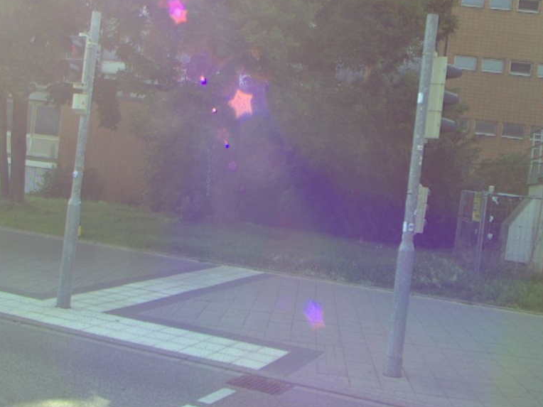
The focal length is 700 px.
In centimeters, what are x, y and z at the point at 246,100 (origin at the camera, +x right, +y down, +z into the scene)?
(-55, -211, 1498)

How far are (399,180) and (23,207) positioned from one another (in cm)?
1168

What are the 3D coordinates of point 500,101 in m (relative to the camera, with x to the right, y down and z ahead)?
(13.55, -5.80, 42.17)

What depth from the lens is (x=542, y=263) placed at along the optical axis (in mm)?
15542

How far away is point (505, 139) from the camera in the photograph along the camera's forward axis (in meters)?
42.2

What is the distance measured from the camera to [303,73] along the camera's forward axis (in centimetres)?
1640

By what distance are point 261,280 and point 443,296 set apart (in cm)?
327

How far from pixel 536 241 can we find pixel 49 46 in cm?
1171

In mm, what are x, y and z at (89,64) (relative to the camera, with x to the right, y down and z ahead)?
(-2202, -1605, 8398)

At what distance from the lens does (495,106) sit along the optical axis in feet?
138

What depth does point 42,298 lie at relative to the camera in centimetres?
895

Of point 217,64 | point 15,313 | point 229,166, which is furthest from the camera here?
point 229,166

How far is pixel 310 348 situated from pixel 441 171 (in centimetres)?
1646

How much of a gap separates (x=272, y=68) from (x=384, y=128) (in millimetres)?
3494

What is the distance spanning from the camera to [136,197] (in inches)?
1200

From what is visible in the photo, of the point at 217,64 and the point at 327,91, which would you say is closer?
the point at 217,64

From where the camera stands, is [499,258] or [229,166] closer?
[499,258]

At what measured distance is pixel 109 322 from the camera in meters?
8.00

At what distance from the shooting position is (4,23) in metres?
16.0

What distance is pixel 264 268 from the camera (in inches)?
549

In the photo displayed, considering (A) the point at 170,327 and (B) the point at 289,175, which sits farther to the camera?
(B) the point at 289,175

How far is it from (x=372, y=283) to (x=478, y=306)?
6.71ft

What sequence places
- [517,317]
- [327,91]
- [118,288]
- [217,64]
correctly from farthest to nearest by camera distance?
[327,91] → [217,64] → [517,317] → [118,288]
